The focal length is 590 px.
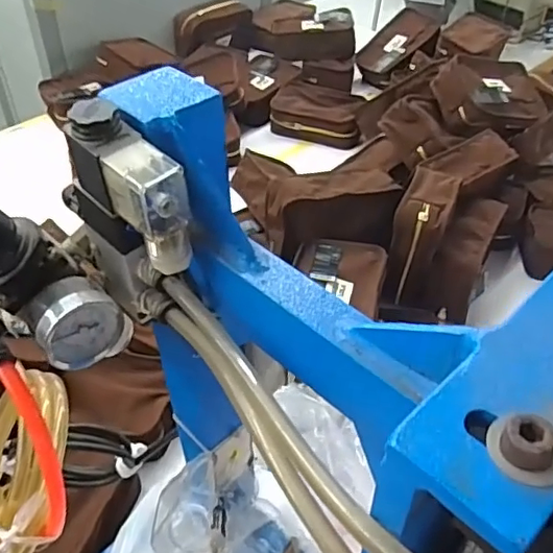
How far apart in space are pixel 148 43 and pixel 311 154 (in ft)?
1.45

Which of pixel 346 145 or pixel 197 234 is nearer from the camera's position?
pixel 197 234

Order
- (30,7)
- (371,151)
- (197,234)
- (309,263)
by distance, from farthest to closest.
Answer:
(30,7) → (371,151) → (309,263) → (197,234)

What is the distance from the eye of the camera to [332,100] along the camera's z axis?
119.5cm

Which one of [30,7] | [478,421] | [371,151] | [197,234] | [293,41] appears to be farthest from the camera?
[293,41]

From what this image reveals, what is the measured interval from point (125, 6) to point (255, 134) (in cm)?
38.1

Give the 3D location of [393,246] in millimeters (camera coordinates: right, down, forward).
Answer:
(159, -40, 801)

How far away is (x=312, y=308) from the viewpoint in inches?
9.33

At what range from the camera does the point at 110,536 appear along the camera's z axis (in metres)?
0.62

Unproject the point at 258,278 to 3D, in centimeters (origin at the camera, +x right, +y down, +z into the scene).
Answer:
(-0.8, 0.1, 25.1)

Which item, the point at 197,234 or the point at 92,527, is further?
the point at 92,527

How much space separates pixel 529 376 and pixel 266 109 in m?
1.12

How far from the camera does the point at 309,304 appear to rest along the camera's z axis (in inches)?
9.39

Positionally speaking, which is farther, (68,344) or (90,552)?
(90,552)

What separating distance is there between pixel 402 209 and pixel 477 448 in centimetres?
65.9

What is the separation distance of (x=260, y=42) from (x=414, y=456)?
4.599 feet

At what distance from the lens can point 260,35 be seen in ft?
4.62

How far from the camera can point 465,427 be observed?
0.15 m

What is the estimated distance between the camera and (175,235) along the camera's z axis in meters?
0.25

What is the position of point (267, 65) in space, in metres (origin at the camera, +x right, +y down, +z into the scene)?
(-0.019, -0.462, 1.299)

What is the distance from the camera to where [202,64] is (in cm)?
117.4

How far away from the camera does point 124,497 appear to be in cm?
63.6

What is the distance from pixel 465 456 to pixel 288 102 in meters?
1.10
